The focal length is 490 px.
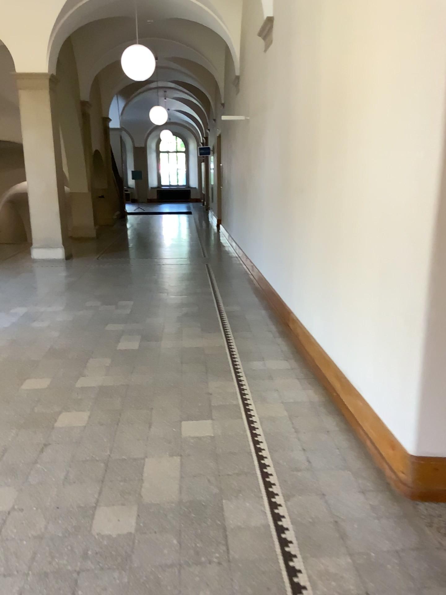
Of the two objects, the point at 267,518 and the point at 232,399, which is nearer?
the point at 267,518

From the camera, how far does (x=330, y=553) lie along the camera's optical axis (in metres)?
2.05

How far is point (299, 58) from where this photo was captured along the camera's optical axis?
4332 millimetres

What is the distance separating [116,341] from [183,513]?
2555 millimetres

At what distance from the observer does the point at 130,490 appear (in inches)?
96.7

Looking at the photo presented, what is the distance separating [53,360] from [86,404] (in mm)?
958

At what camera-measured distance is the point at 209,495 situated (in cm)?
242

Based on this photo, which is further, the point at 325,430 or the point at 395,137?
the point at 325,430

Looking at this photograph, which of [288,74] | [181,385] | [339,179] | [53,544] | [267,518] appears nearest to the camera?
[53,544]

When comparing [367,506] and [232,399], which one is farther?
[232,399]

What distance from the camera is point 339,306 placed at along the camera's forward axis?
11.2 ft

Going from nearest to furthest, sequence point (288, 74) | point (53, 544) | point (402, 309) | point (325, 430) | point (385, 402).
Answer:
point (53, 544) < point (402, 309) < point (385, 402) < point (325, 430) < point (288, 74)

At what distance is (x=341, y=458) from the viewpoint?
273 centimetres

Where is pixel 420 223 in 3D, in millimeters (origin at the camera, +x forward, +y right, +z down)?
(2199, 884, -302)

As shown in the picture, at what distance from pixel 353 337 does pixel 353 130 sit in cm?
129

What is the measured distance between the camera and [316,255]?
4004 millimetres

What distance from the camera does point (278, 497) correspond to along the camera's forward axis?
7.88 feet

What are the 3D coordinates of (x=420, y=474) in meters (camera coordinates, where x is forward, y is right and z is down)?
(2.34, 0.94, 0.87)

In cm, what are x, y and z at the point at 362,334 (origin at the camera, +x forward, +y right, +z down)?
(296, 84, 26)

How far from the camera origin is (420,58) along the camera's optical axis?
85.3 inches

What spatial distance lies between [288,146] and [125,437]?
10.6ft

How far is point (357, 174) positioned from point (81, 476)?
2.32 m

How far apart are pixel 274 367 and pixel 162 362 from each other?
93 centimetres
